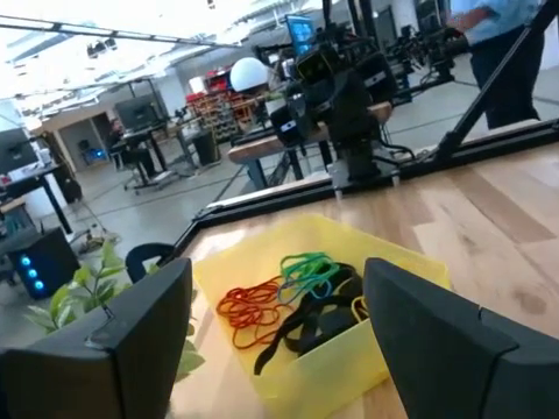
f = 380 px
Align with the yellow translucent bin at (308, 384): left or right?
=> right
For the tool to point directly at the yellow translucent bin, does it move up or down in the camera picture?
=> down
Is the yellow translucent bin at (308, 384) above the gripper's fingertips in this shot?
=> no
